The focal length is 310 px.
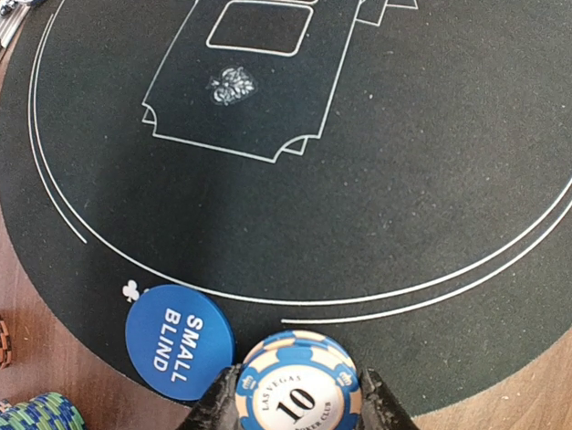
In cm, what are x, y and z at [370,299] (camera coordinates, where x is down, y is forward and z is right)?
(3.1, 10.5, 3.1)

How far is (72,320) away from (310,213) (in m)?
0.127

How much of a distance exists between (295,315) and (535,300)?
10.1 centimetres

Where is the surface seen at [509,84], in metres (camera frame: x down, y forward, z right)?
(-0.062, 0.109, 0.104)

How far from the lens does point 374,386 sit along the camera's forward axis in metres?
0.073

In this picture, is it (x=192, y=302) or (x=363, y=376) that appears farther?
(x=192, y=302)

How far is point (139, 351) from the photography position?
110mm

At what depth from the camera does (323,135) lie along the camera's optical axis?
11.6 centimetres

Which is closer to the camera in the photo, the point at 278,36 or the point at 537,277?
the point at 537,277

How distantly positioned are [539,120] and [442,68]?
0.175 feet

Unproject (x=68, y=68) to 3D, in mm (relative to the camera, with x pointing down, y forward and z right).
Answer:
(-93, 146, -137)

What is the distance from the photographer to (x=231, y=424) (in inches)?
2.37

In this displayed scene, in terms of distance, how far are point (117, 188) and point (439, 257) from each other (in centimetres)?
13.9

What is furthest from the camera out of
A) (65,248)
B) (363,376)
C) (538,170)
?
(65,248)

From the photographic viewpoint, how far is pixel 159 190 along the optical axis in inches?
4.83

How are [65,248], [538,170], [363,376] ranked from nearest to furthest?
[363,376] → [538,170] → [65,248]

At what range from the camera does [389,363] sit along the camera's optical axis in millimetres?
101

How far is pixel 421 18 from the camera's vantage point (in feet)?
0.389

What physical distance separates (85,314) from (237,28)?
0.155 metres

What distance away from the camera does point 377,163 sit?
0.112 m

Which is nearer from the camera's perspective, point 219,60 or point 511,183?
point 511,183

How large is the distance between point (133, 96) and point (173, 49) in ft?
0.101

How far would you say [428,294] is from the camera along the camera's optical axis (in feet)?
0.336
